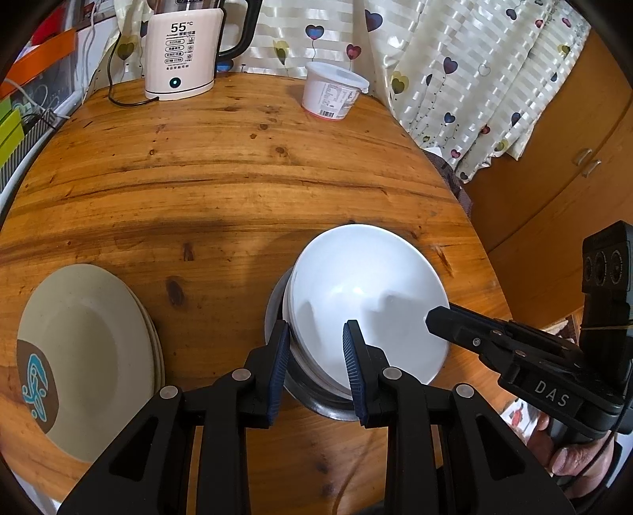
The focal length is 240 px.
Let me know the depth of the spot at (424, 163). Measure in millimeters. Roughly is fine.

422 millimetres

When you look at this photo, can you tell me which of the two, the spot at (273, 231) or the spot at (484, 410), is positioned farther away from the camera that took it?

the spot at (273, 231)

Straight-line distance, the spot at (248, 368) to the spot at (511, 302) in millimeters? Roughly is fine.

1098 millimetres

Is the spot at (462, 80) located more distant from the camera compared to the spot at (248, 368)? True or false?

true

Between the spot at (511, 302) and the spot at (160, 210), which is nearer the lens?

the spot at (160, 210)

